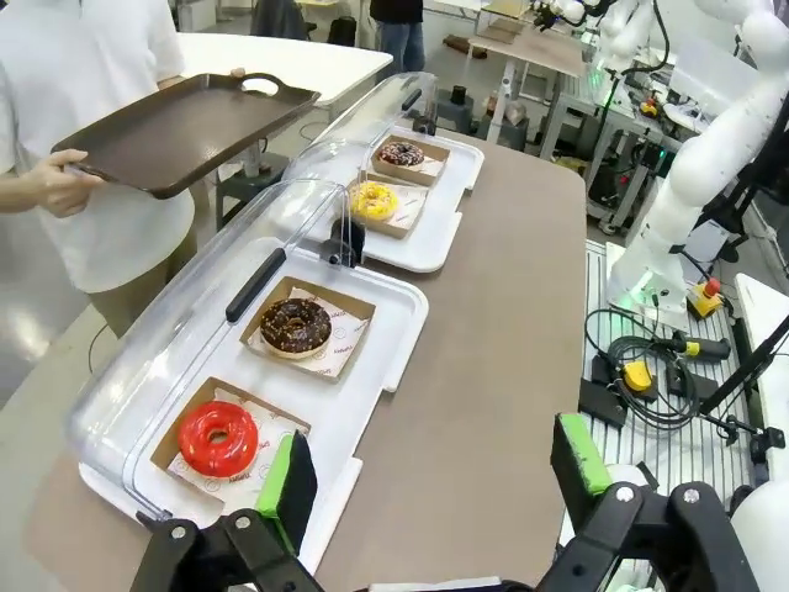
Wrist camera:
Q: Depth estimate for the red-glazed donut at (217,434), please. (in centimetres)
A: About 46.6 cm from the camera.
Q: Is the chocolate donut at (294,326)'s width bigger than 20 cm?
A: Nope.
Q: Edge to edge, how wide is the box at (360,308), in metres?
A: Best guess: 0.147 m.
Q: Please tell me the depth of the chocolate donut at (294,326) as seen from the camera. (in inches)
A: Close to 22.4 in.
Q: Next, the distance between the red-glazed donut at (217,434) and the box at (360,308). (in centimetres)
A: They're about 25.8 cm apart.
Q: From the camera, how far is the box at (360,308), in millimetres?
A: Roughly 618 mm from the viewpoint.
